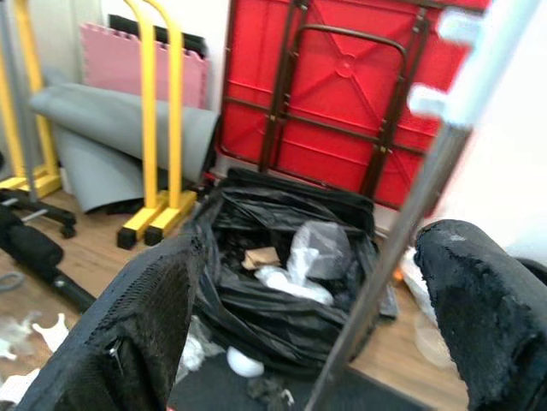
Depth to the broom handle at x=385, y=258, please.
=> 26.5 cm.
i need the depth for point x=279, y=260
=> 95.6 cm.
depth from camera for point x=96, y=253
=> 107.4 cm.
